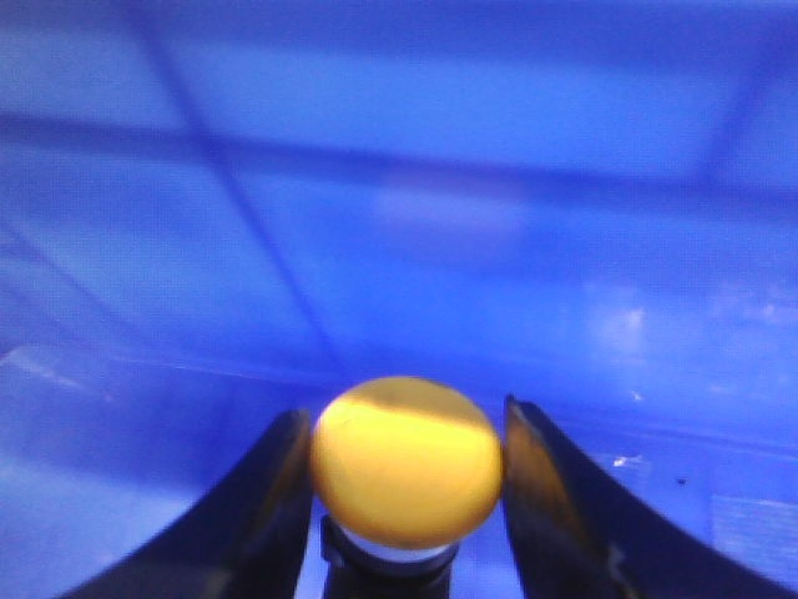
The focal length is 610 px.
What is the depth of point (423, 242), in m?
0.11
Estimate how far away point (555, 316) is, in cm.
12.9
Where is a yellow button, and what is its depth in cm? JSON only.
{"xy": [405, 454], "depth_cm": 10.9}
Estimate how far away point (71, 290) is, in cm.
16.1
